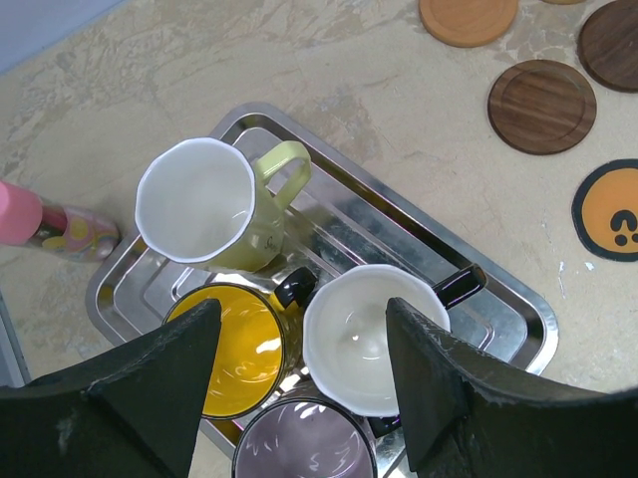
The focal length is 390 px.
Out of the yellow cup located at [260, 336] and the pink-capped bottle located at [78, 234], which is closer to where the gripper's fingertips are?
A) the pink-capped bottle
B) the yellow cup

B) the yellow cup

Which direction, right or left, would a robot push the silver tray located at [346, 221] to get it to the pink-capped bottle located at [78, 234]?
A) right
B) left

B) left

What vertical direction in the picture is the silver tray located at [346, 221] from the yellow cup located at [260, 336], up or down?
A) down
B) up

B) up

